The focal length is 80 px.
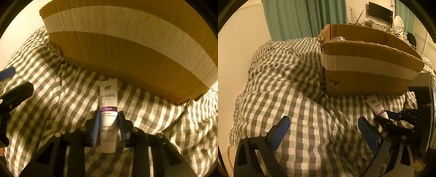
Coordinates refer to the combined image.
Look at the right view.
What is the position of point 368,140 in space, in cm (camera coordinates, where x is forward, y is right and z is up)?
(7.3, 5.0, -5.3)

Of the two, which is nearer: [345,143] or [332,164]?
[332,164]

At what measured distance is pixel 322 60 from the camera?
139 mm

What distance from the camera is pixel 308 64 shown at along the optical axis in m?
0.232

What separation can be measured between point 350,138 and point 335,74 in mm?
135

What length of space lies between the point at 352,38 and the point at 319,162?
380 millimetres

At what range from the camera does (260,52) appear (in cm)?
31.7

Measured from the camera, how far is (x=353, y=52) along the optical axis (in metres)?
0.105

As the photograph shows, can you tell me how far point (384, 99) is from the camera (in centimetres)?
19.7

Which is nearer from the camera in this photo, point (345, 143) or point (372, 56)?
point (372, 56)

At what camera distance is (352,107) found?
20.0cm

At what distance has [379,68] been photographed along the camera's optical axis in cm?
11.9

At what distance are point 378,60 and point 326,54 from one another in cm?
8.6

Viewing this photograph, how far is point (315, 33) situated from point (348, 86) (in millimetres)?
2281

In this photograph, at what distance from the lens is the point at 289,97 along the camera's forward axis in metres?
0.149

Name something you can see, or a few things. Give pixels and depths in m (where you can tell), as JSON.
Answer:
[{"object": "box", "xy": [367, 76], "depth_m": 0.138}, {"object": "grey-and-white checked bedcover", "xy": [286, 84], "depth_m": 0.165}, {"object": "round mirror", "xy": [398, 23]}, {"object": "can", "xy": [338, 38], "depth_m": 0.238}]

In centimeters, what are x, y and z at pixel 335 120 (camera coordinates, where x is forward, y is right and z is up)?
(18.2, 2.5, -6.1)

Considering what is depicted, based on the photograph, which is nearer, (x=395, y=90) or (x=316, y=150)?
(x=316, y=150)
